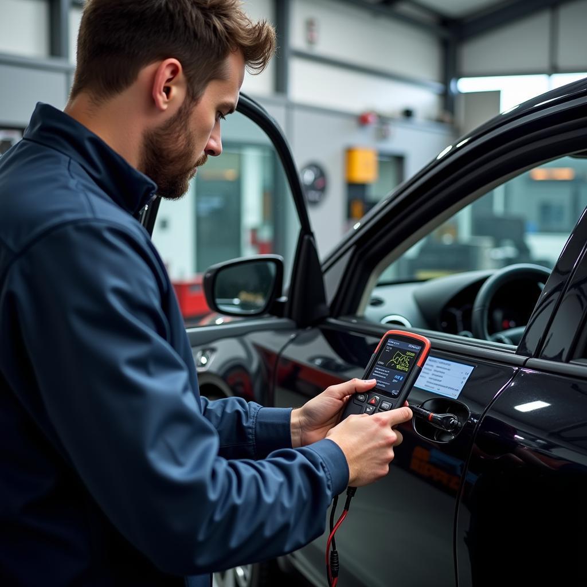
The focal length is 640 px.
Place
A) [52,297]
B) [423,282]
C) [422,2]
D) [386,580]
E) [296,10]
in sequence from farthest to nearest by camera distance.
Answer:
[422,2], [296,10], [423,282], [386,580], [52,297]

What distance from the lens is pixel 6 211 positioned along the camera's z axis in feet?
2.57

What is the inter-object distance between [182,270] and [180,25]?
6611 mm

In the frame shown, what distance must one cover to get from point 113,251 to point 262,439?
1.89 ft

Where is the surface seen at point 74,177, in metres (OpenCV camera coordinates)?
(-0.28, -0.15, 0.82)

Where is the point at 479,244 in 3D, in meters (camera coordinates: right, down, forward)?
(2.20, -0.58, 7.57)

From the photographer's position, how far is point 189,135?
952 mm

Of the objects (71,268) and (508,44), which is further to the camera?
(508,44)

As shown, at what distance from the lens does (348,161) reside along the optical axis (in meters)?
9.44

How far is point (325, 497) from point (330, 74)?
9.12m

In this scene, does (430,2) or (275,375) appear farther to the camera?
(430,2)

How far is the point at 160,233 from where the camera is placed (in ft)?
23.4

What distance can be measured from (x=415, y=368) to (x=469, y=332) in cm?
101

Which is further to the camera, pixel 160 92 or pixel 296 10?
pixel 296 10

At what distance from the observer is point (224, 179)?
778 cm

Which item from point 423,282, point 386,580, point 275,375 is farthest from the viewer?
point 423,282

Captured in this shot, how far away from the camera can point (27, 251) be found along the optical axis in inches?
29.1

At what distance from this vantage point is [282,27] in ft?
27.2

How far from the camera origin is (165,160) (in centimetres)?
95

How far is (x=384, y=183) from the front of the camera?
35.8ft

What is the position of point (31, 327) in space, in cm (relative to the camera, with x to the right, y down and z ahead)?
(-30, 4, 74)

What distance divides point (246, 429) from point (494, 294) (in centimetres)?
112

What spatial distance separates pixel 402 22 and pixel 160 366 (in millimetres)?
10942
